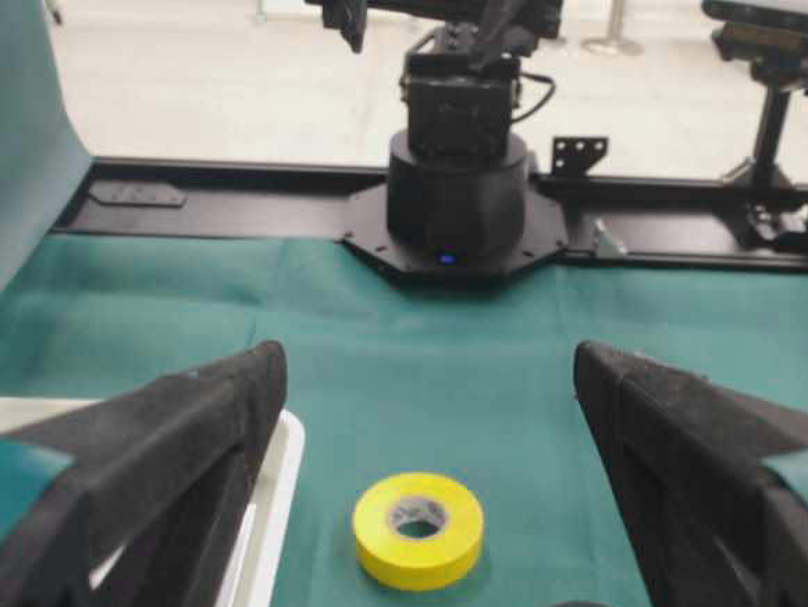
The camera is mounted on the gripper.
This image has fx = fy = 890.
distance from camera to the yellow tape roll at (419, 522)?
(A) 1005 millimetres (B) 527 millimetres (C) 145 millimetres (D) 276 millimetres

(B)

How wide is the yellow tape roll at (419, 522), for grasping purposes?
(A) 343 millimetres (B) 157 millimetres (C) 72 millimetres

(C)

